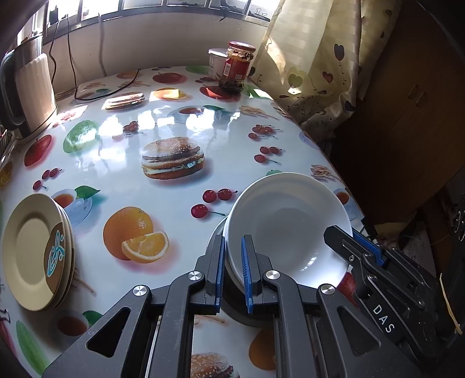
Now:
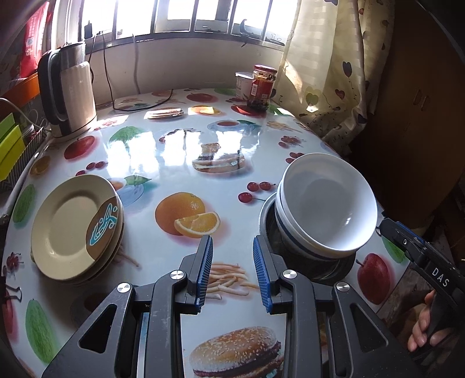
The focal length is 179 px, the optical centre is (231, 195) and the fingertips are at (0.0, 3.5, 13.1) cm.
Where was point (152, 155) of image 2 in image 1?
[105, 157]
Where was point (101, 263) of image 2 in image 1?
[60, 294]
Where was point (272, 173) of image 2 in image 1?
[235, 175]
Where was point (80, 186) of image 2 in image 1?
[33, 207]
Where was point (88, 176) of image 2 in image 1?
[39, 195]
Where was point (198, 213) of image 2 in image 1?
[145, 233]
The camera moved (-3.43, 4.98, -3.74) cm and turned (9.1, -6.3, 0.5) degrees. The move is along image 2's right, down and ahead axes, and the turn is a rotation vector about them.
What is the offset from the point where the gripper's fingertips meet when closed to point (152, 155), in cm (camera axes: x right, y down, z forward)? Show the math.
Same point in image 1: (105, 157)
Lens distortion: too large to triangulate
Depth by eye ≈ 27.8 cm
Right of the camera ≈ -13.3 cm
Down from the camera ≈ -6.7 cm
From the fingertips = (right, down, depth) - fingertips = (-13.3, -6.7, 27.8) - (0.0, 3.5, 13.1) = (-13.3, -10.2, 14.7) cm
Between the fingers? no
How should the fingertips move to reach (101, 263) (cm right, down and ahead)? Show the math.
Same point in image 1: (60, 294)
Lens distortion: too large to triangulate
Depth by eye ≈ 13.3 cm
Right of the camera ≈ -12.8 cm
Down from the camera ≈ 6.8 cm
From the fingertips = (right, down, depth) - fingertips = (-12.8, 6.8, 13.3) - (0.0, 3.5, 13.1) = (-12.8, 3.3, 0.2) cm
Between the fingers? no
